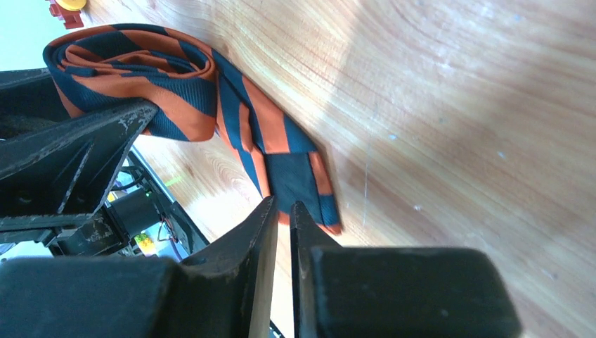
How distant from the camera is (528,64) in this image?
0.07m

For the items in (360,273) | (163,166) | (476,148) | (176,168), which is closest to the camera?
(360,273)

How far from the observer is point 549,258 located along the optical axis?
3.55 inches

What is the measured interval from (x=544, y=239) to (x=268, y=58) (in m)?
0.13

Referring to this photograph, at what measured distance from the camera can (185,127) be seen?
0.19 meters

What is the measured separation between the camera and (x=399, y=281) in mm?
32

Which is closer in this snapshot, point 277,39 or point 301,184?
point 277,39

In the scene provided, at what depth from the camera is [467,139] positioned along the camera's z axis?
93mm

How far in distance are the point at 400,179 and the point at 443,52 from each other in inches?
1.94

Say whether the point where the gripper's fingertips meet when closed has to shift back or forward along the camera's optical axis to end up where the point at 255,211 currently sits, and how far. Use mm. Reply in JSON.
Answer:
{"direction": "back", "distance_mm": 23}

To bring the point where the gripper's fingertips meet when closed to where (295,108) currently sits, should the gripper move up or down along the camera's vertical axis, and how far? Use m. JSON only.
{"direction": "up", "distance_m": 0.047}

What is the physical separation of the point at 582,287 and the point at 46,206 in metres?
0.23

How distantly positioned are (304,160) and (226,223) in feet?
0.58

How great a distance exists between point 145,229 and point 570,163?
20.10 inches

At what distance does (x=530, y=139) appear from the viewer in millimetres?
80

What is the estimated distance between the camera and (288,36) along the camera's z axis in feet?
0.42

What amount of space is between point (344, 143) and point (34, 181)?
0.16 metres

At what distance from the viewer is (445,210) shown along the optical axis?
110mm

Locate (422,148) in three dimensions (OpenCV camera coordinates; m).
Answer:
(0.045, -0.006, 0.106)

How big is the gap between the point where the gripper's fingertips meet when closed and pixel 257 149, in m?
0.04

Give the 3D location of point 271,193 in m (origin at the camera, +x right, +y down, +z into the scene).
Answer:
(-0.015, 0.017, 0.189)

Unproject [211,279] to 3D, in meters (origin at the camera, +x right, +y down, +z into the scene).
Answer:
(-0.012, 0.017, 0.045)

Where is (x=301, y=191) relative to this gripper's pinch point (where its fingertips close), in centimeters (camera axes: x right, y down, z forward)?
(0.9, -0.5, 1.6)

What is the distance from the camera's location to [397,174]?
0.12m

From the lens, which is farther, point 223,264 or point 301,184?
point 301,184

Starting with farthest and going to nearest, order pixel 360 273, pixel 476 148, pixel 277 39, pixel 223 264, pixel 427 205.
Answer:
1. pixel 277 39
2. pixel 427 205
3. pixel 476 148
4. pixel 223 264
5. pixel 360 273

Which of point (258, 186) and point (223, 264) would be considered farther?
point (258, 186)
